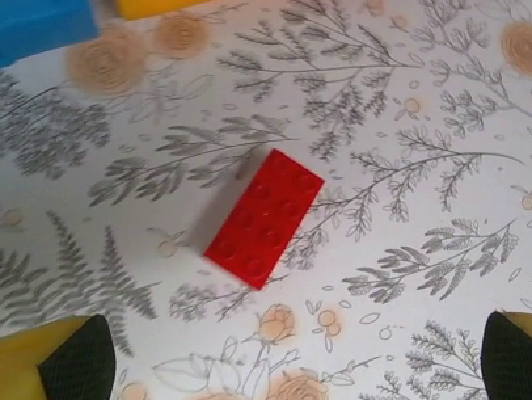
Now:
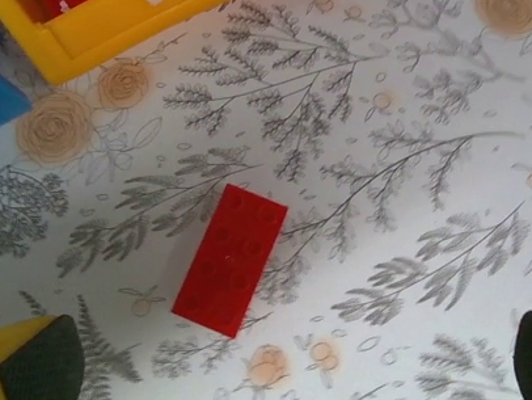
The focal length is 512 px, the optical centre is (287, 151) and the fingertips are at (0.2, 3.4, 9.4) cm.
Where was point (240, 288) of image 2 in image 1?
[273, 245]
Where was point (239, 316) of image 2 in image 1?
[267, 271]
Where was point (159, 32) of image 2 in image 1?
out of view
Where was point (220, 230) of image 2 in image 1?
[263, 188]
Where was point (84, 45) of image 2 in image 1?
out of view
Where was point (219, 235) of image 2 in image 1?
[262, 193]
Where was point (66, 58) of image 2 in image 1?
out of view
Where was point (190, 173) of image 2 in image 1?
[232, 133]
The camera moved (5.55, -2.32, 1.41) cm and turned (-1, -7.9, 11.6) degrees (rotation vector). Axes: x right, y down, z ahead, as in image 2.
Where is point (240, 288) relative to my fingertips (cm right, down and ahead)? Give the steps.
Same point in image 1: (273, 245)
Lens distortion: small
Without the rotation = (273, 245) rotated by (1, 7.9, -11.6) degrees = (362, 230)
Disparity in x = 362 - 240 = 122 px
Pixels from centre = 362 - 287 = 75 px
Depth = (focal length · move right - pixels from centre · move ahead) / disparity = (512 · 5.55 - 75 · 1.41) / 122 = (2841.6 - 105.75) / 122 = 2735.85 / 122 = 22.4 cm
Right of the camera = (x - centre x) · depth / focal length = (240 - 287) · 22.4 / 512 = -2.1 cm
Down from the camera = (y - centre y) · depth / focal length = (288 - 151) · 22.4 / 512 = 6.0 cm
Offset = (right, down, depth) - fingertips = (-2.1, 6.0, 22.4) - (0.2, 3.4, 9.4) = (-2.3, 2.6, 13.0) cm
Between the fingers? no
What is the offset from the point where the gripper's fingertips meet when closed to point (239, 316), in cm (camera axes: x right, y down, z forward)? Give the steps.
Same point in image 1: (267, 271)
Lens distortion: small
Without the rotation = (267, 271) rotated by (1, 7.9, -11.6) degrees = (361, 257)
Disparity in x = 361 - 239 = 122 px
Pixels from centre = 361 - 287 = 74 px
Depth = (focal length · move right - pixels from centre · move ahead) / disparity = (512 · 5.55 - 74 · 1.41) / 122 = (2841.6 - 104.34) / 122 = 2737.26 / 122 = 22.4 cm
Right of the camera = (x - centre x) · depth / focal length = (239 - 287) · 22.4 / 512 = -2.1 cm
Down from the camera = (y - centre y) · depth / focal length = (316 - 151) · 22.4 / 512 = 7.2 cm
Offset = (right, down, depth) - fingertips = (-2.1, 7.2, 22.4) - (0.2, 3.4, 9.4) = (-2.3, 3.8, 13.0) cm
Between the fingers? no
